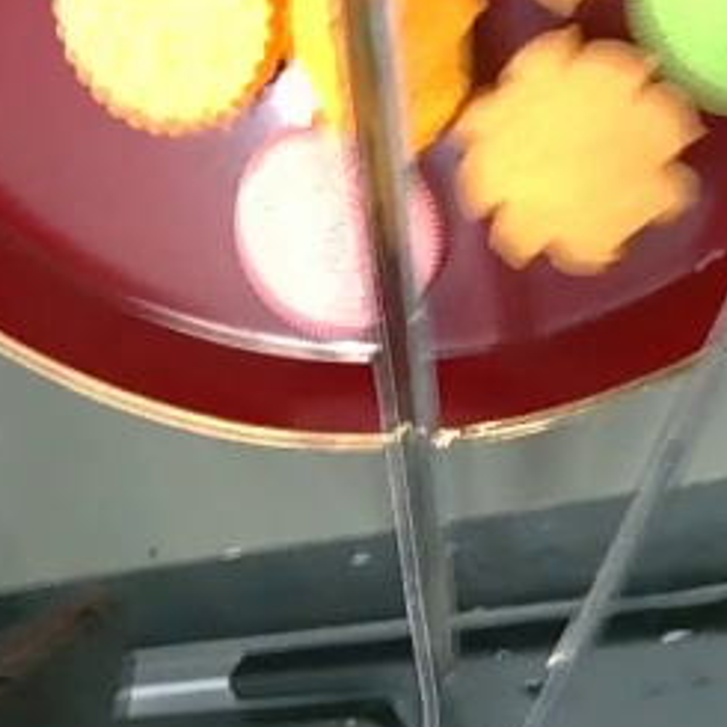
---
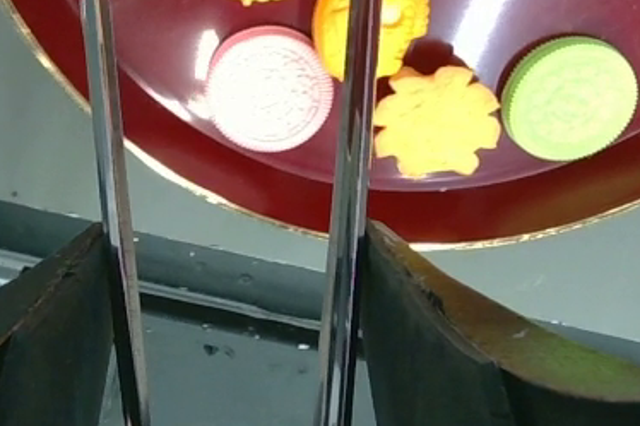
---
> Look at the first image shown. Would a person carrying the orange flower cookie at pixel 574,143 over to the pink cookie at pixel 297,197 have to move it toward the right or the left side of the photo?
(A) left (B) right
A
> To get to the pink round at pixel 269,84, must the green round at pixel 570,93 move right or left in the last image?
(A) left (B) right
A
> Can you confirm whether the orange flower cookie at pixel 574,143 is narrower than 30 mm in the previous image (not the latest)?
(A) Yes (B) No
B
